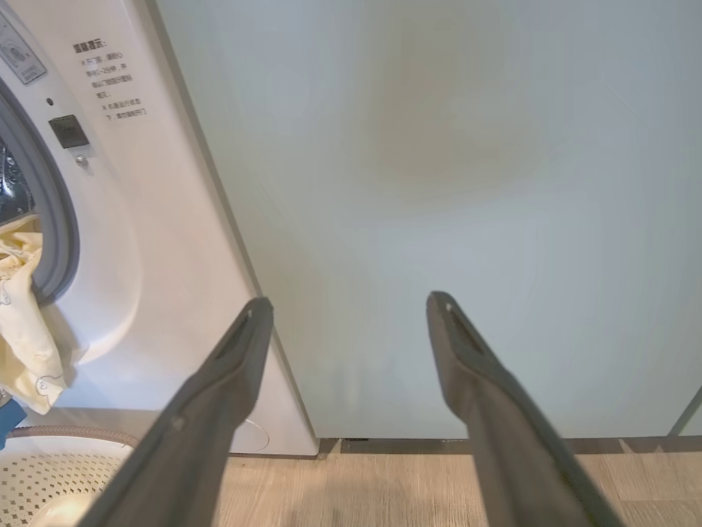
Question: How far does the camera sit from the spot at (29, 79)? Roughly is fine. Use a full sentence.
Answer: Measured from the camera, the spot at (29, 79) is 25 cm away.

Question: What is the depth value of the spot at (285, 456)? Roughly is fine. Use a full sentence.
Answer: The estimated depth of the spot at (285, 456) from the camera is 55 cm.

Question: Please estimate how far the spot at (285, 456) lies from the spot at (283, 168). Roughly is fine. Use a full sentence.
Answer: Measured in 3D, the distance from the spot at (285, 456) to the spot at (283, 168) is 46 cm.

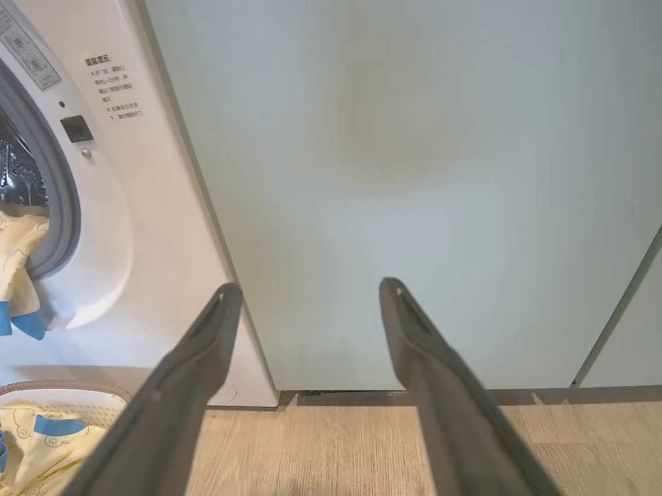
Question: How far does the camera sit from the spot at (252, 295)? Roughly is fine. Use a full sentence.
Answer: Measured from the camera, the spot at (252, 295) is 38 cm away.

Question: What is the depth value of the spot at (237, 250)? Roughly is fine. Use a full sentence.
Answer: The estimated depth of the spot at (237, 250) from the camera is 34 cm.

Question: Please estimate how far the spot at (237, 250) lies from the spot at (621, 234). Roughly is fine. Use a full sentence.
Answer: Measured in 3D, the distance from the spot at (237, 250) to the spot at (621, 234) is 37 cm.

